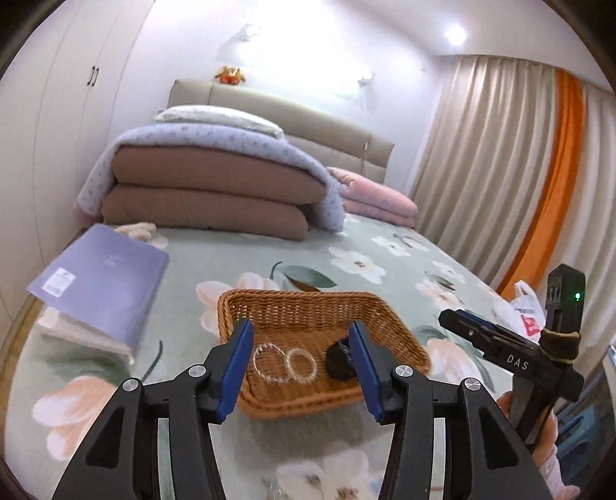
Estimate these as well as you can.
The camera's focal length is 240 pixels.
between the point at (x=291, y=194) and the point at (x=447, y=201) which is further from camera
the point at (x=447, y=201)
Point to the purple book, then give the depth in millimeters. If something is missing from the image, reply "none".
(x=100, y=275), 264 millimetres
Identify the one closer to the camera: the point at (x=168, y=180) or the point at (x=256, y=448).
the point at (x=256, y=448)
